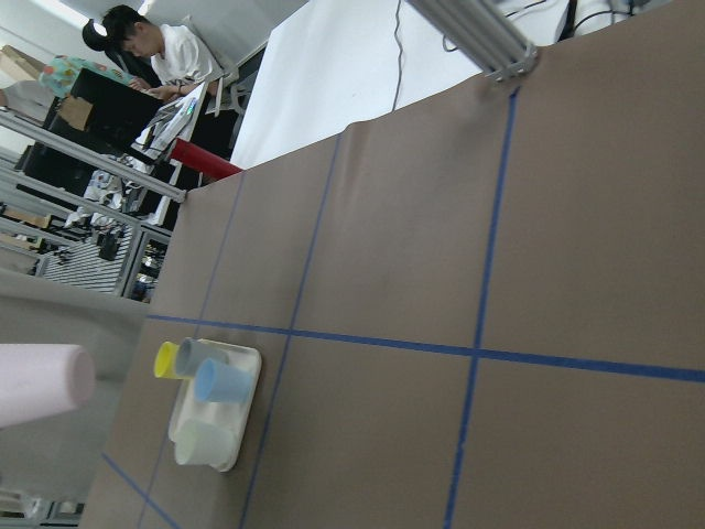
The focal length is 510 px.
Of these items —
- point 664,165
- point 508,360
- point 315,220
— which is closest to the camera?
point 664,165

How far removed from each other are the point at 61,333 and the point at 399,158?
163.1 cm

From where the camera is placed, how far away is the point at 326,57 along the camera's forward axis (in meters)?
1.403

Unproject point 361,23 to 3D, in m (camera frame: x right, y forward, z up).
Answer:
(0.021, 1.310, 0.615)

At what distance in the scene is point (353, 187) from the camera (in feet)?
2.937

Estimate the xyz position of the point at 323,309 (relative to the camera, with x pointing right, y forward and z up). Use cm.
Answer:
(-5.1, 84.4, -7.7)

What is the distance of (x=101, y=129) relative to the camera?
224.1 centimetres

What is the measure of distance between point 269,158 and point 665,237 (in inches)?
45.90

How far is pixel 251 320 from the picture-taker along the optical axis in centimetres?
101.6

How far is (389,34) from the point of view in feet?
3.892

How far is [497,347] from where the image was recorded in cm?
56.7

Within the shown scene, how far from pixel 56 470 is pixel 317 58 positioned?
1.710m

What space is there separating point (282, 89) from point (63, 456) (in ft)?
5.051

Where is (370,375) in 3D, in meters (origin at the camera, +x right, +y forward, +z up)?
(0.023, 0.705, -0.156)

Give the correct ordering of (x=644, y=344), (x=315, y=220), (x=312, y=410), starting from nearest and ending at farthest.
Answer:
1. (x=644, y=344)
2. (x=312, y=410)
3. (x=315, y=220)

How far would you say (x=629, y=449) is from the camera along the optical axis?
434 mm

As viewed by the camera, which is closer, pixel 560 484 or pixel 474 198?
pixel 560 484

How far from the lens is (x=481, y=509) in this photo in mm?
516

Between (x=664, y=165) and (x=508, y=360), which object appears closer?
(x=664, y=165)

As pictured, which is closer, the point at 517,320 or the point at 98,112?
the point at 517,320

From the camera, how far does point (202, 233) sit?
1.390 metres

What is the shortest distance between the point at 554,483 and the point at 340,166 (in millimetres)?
648

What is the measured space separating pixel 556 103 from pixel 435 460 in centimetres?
44.6
